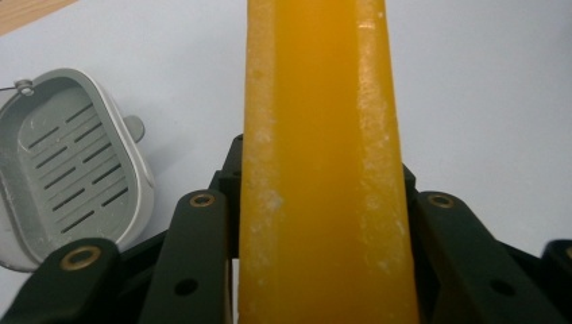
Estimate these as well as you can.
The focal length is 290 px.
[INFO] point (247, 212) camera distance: 7.0 cm
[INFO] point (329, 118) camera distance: 7.3 cm
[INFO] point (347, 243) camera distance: 6.7 cm
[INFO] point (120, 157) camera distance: 17.7 cm
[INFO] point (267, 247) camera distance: 6.7 cm
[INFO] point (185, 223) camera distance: 6.9 cm
